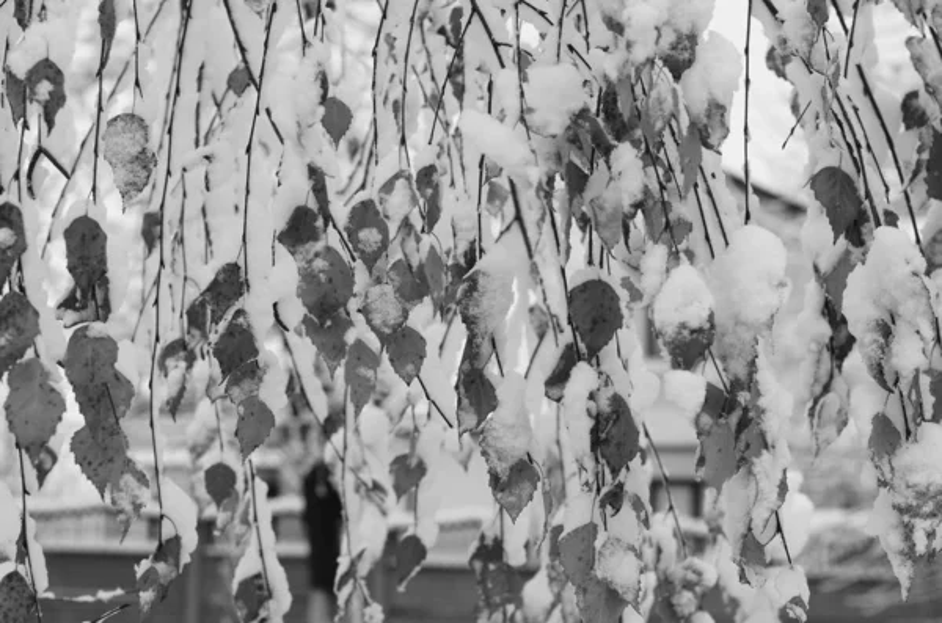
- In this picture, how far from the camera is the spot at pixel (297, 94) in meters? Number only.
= 1.47
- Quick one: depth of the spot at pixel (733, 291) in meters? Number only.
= 1.31
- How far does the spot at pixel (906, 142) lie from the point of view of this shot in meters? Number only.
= 1.63
